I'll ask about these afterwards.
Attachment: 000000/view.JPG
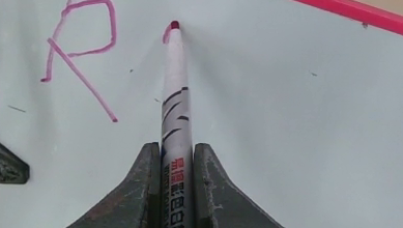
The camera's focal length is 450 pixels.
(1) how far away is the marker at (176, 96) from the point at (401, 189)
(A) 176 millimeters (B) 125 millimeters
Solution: B
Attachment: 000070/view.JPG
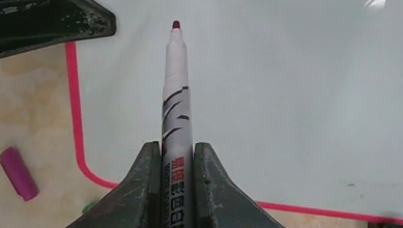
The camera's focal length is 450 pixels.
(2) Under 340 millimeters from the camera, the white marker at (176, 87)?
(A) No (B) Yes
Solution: B
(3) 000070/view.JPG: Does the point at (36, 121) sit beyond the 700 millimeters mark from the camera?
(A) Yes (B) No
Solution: B
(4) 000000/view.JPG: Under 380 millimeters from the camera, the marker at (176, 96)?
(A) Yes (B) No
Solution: A
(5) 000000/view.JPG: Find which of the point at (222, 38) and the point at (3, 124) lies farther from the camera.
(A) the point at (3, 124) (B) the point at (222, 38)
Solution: A
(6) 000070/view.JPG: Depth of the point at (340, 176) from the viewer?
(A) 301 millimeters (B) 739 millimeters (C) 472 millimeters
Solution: A
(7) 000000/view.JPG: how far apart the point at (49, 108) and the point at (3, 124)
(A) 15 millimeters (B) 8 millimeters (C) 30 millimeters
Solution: C
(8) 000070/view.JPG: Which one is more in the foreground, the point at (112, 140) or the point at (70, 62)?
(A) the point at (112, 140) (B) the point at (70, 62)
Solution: B
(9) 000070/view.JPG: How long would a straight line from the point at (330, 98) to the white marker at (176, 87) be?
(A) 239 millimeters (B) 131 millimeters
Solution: B
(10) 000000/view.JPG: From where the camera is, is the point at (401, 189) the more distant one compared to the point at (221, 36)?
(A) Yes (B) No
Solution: A
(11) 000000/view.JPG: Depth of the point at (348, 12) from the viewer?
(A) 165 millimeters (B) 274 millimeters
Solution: A
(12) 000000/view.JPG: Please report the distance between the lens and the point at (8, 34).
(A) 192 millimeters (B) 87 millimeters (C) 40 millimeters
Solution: A
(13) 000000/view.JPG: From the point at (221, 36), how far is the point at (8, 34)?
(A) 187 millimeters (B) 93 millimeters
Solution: B
